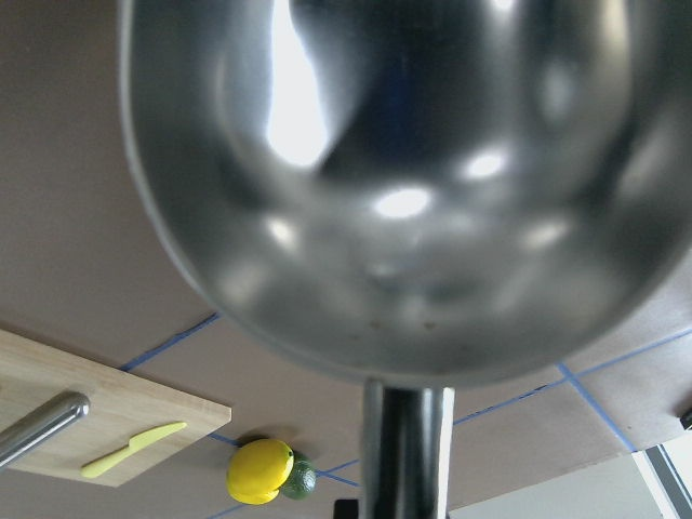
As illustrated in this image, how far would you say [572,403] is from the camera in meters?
0.709

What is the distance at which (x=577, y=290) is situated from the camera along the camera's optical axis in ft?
0.408

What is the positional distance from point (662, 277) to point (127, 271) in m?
0.358

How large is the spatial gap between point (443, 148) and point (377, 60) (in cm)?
2.9

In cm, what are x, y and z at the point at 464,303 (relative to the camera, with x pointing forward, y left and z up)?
(11.2, -2.6, -1.0)

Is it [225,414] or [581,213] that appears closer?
[581,213]

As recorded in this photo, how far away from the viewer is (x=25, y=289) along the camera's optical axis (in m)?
0.394

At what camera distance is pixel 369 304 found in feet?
0.359

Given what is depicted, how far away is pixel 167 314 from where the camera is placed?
0.441 meters

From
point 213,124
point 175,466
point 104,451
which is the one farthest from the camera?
point 175,466

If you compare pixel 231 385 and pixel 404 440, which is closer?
pixel 404 440

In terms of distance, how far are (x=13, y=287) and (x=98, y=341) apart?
9.2 centimetres

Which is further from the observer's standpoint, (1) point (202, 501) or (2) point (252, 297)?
(1) point (202, 501)

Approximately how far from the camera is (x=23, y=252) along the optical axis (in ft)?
1.198

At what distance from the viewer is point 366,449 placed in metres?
0.085

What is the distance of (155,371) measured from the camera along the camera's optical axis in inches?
19.91

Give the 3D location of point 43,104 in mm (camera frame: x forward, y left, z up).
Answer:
(285, 173, 88)

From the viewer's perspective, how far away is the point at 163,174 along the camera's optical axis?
126 millimetres

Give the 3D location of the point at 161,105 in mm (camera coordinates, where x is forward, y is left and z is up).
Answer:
(128, 48, 39)

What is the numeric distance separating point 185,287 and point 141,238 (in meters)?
0.063

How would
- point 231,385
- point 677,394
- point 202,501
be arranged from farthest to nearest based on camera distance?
1. point 202,501
2. point 677,394
3. point 231,385

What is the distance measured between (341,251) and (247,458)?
1.929 feet

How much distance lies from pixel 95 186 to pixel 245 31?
0.802 ft
